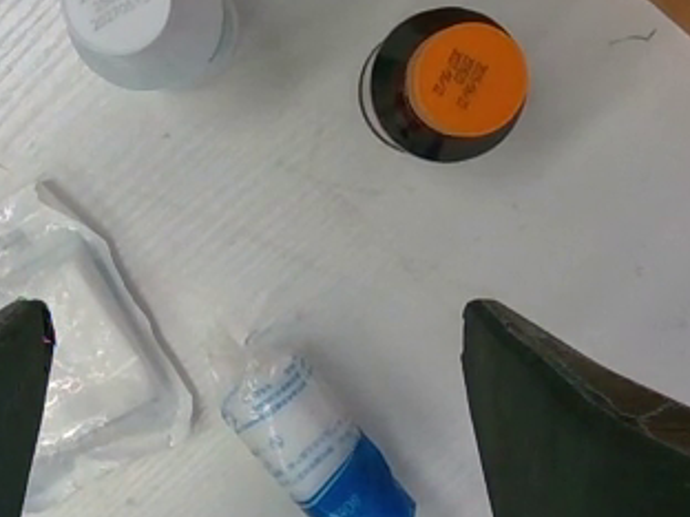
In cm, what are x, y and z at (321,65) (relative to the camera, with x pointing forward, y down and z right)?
(31.1, -7.0, -0.9)

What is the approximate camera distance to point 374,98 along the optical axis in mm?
252

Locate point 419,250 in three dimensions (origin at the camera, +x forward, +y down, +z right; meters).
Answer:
(0.322, -0.003, 0.027)

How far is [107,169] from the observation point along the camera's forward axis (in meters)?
0.313

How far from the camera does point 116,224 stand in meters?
0.316

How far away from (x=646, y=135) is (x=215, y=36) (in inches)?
6.47

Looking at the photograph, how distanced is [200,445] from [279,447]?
4.5 centimetres

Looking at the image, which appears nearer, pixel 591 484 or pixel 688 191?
pixel 591 484

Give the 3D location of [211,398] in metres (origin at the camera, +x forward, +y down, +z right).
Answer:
(0.326, 0.053, -0.051)

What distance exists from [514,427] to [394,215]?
0.201m

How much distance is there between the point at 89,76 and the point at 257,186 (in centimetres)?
7.4

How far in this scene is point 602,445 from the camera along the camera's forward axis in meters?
0.093

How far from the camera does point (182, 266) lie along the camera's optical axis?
12.57 inches

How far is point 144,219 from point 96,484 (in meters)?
0.106

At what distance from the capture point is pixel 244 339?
0.324 meters

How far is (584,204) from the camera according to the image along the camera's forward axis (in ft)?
1.057

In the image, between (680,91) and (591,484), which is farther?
(680,91)

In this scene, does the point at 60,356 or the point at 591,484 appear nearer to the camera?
the point at 591,484

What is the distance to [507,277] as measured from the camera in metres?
0.325

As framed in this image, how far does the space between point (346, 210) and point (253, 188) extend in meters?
0.035

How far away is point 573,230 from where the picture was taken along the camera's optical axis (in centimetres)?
32.3
